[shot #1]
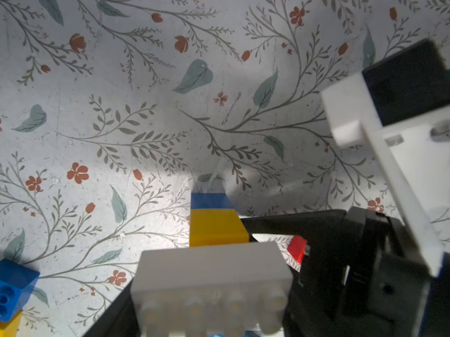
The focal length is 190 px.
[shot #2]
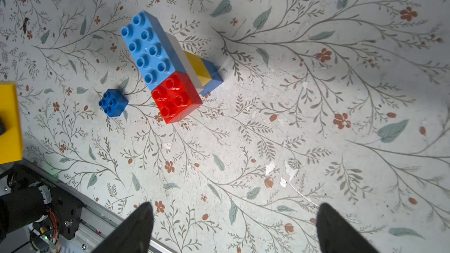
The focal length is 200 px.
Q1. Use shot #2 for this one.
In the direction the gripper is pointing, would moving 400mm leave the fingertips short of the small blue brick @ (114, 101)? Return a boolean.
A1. False

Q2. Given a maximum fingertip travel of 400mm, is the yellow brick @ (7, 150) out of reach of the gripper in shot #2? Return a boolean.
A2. False

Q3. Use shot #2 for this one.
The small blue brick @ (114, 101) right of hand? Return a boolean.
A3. False

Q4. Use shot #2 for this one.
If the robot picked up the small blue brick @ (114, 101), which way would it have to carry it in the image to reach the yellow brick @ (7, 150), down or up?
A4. down

